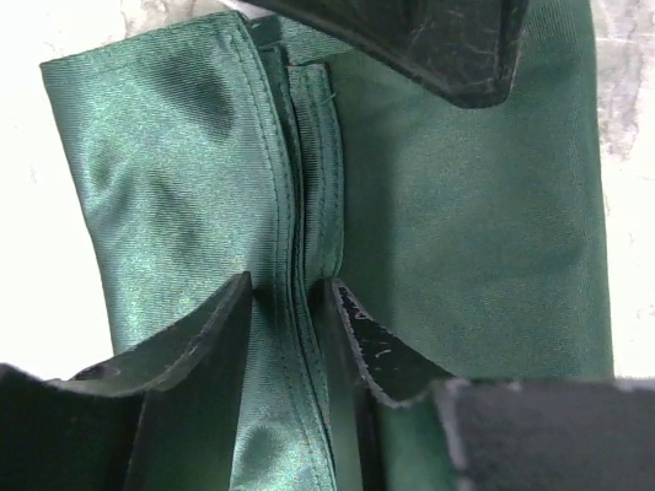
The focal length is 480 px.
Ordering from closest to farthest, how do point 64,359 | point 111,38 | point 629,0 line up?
point 629,0 → point 111,38 → point 64,359

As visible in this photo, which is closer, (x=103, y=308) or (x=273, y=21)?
(x=273, y=21)

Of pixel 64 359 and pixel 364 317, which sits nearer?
pixel 364 317

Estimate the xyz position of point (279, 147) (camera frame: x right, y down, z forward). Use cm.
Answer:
(-1.4, -2.9, 14.1)

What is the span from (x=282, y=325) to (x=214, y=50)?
84 millimetres

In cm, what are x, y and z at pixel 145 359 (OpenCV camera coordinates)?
(-3.2, 2.0, 8.3)

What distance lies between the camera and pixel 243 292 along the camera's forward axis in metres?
0.129

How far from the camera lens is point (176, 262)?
15.2 cm

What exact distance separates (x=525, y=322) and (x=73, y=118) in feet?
0.497

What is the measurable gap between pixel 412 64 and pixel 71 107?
108 mm

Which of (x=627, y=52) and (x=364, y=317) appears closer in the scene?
(x=364, y=317)

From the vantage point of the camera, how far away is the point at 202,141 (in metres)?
0.143

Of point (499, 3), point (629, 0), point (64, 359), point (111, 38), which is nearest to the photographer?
point (499, 3)

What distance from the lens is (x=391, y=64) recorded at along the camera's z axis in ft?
0.350

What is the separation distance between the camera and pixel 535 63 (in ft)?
0.411

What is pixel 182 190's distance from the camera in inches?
5.86

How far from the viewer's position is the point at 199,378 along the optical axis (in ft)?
0.258

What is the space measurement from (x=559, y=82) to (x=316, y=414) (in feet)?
0.392

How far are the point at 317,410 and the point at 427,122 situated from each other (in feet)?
0.312

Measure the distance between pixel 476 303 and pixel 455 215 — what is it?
0.089 feet

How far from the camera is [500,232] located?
0.454 feet

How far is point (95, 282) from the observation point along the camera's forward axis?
17.3 cm

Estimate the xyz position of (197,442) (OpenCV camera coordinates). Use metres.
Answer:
(-0.021, 0.032, 0.077)
